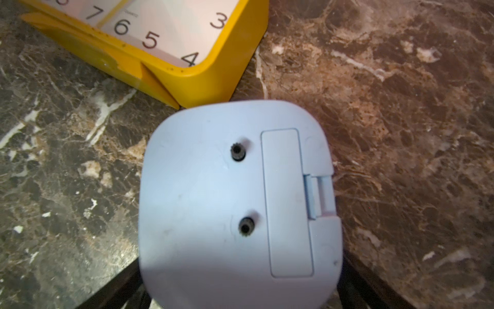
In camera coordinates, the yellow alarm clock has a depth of 105 mm.
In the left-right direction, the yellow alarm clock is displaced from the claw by 43 mm left.
